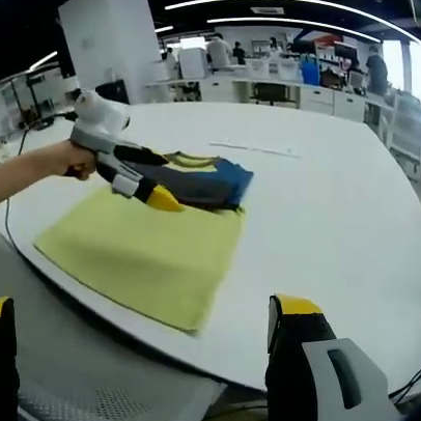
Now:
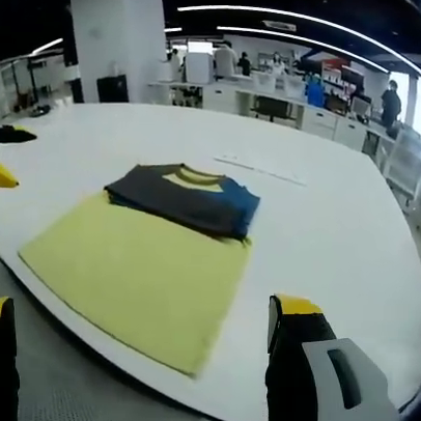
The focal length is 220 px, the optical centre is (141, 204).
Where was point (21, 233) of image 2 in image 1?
[35, 229]
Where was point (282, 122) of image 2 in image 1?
[281, 105]
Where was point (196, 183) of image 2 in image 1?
[191, 166]
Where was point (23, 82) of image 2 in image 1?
[24, 99]
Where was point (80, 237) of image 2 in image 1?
[87, 224]
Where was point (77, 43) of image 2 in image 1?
[71, 54]
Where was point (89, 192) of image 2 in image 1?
[97, 185]
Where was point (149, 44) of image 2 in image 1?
[142, 46]
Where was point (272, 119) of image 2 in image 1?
[272, 104]
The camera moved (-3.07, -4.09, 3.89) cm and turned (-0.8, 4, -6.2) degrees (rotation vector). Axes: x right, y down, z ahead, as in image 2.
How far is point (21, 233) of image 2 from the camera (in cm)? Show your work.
Match in image 1: (35, 229)
Lens distortion: too large to triangulate
Depth ~ 42.2 cm
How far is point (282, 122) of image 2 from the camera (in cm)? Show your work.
Match in image 1: (281, 105)
Lens distortion: too large to triangulate
Depth ~ 258.5 cm
